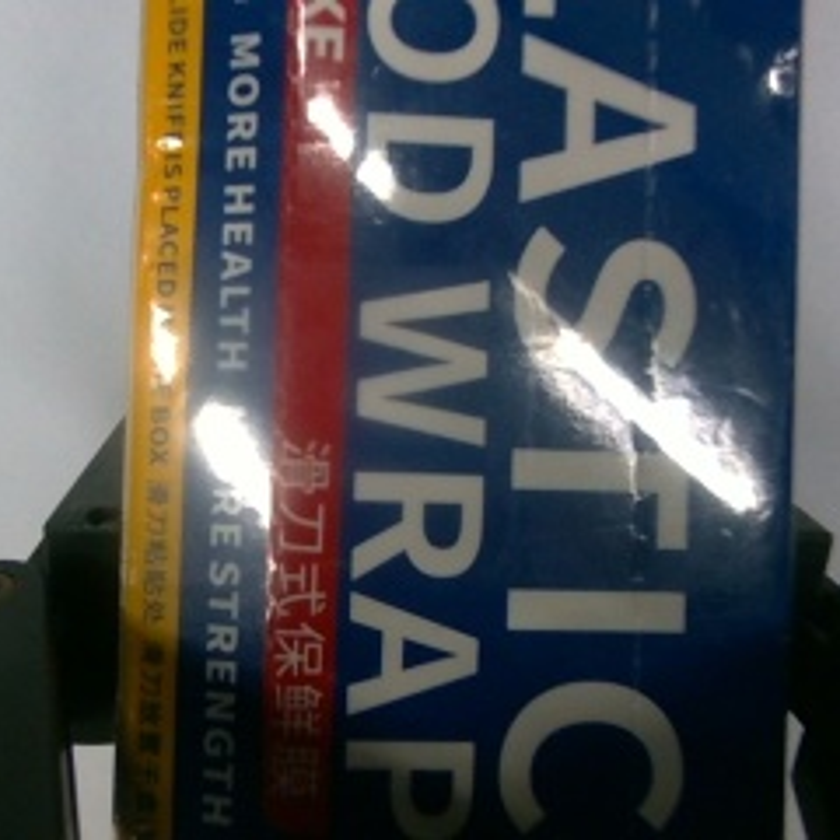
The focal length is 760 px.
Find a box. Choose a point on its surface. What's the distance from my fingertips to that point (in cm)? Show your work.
Where the fingertips would meet: at (381, 463), depth ≈ 11.2 cm
Box: at (460, 568), depth ≈ 5.4 cm
Ahead = object depth − fingertip depth = 5.4 − 11.2 = -5.8 cm
Right of the fingertips ≈ 0.1 cm
Down from the fingertips ≈ 0.4 cm
Distance = √(ahead² + right² + down²) = √((-5.8)² + 0.1² + 0.4²) = 5.8 cm
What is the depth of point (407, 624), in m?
0.054
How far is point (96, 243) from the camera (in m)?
0.121
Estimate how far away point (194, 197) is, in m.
0.055
